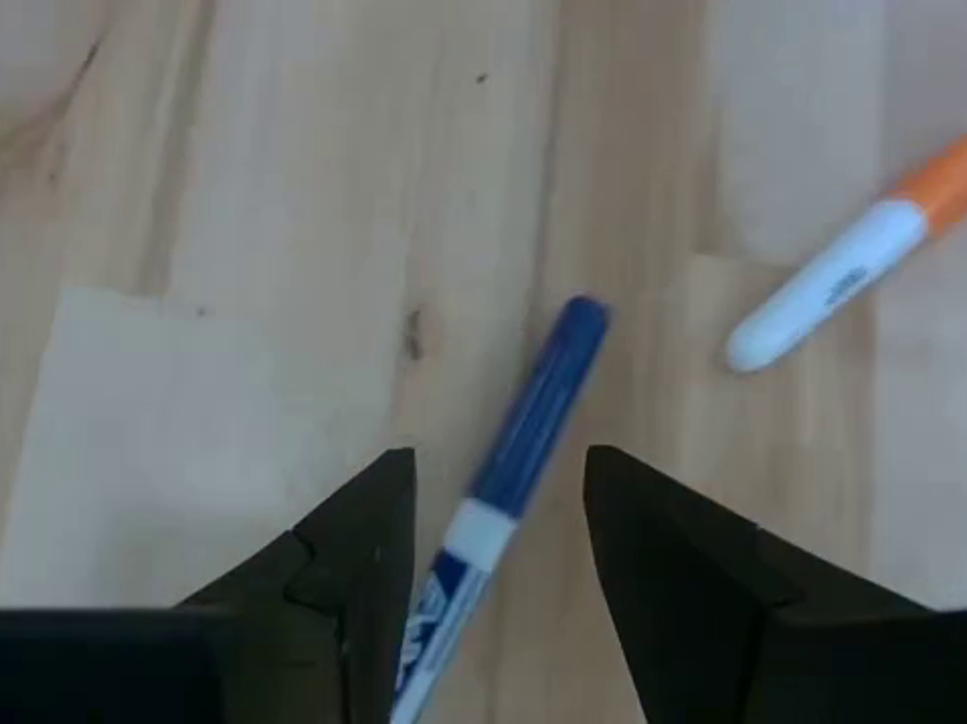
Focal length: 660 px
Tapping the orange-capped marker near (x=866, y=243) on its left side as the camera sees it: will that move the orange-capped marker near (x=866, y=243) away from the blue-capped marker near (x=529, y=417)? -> Yes
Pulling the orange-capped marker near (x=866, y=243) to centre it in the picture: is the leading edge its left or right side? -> Left
